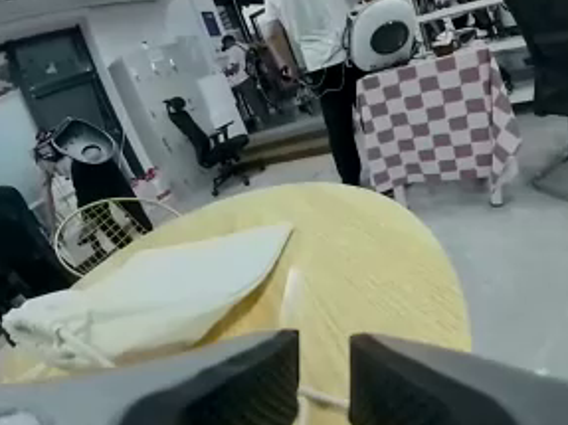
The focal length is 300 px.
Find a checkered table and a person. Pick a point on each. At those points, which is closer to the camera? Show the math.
Checkered table: pixel (432, 125), depth ≈ 136.2 cm
Person: pixel (313, 14), depth ≈ 153.9 cm
Depths: 136.2 < 153.9
Answer: checkered table
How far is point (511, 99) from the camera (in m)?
2.422
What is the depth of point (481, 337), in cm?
88.0
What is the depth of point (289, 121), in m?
4.713
